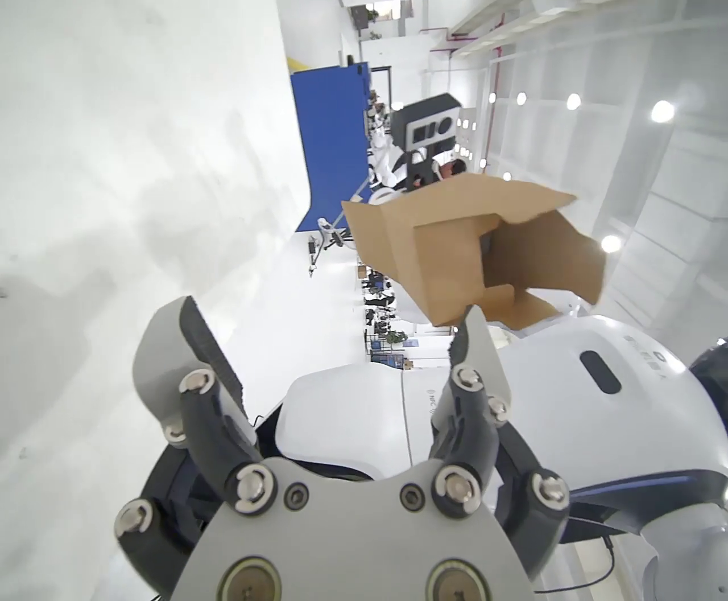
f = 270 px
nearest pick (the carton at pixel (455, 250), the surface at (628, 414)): carton at pixel (455, 250)
